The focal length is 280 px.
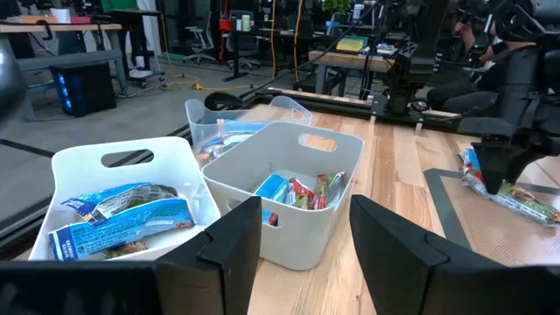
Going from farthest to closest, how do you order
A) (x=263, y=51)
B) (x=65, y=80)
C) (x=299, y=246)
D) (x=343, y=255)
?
(x=263, y=51) > (x=65, y=80) > (x=343, y=255) > (x=299, y=246)

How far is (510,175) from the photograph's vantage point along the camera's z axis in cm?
42.2

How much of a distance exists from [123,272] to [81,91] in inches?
135.82

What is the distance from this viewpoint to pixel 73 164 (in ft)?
1.022

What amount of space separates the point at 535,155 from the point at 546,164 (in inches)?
7.37

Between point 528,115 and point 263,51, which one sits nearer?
point 528,115

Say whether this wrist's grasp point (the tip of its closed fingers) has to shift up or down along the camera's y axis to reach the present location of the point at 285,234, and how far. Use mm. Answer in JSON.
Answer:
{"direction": "down", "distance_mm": 49}

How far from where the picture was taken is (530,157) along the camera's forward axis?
411 mm

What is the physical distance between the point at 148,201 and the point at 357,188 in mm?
289

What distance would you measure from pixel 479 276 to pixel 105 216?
0.292 m

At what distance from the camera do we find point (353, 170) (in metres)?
0.364

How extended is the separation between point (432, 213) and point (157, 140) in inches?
14.73

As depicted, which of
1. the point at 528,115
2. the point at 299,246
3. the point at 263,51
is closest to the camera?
the point at 299,246

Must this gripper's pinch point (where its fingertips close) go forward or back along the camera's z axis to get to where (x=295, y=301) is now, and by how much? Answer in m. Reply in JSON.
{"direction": "forward", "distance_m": 0.145}

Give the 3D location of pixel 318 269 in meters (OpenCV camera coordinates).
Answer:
(0.037, 0.112, 0.289)

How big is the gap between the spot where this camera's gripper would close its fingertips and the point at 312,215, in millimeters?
135

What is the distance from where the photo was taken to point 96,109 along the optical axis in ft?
9.747

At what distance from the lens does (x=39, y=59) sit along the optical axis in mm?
2578

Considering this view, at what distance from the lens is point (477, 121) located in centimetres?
37.5

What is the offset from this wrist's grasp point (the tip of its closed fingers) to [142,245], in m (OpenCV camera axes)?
(-0.146, 0.064, 0.163)

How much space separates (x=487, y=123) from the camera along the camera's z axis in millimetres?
364

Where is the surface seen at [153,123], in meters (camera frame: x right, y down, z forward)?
(-1.274, -0.358, 2.794)

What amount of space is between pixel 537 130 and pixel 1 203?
90.15 inches

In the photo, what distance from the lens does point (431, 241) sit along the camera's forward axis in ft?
0.224

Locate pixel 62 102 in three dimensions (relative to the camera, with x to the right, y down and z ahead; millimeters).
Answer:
(-2218, -577, 2829)

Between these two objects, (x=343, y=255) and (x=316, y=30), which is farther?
(x=316, y=30)

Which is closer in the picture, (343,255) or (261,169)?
(343,255)
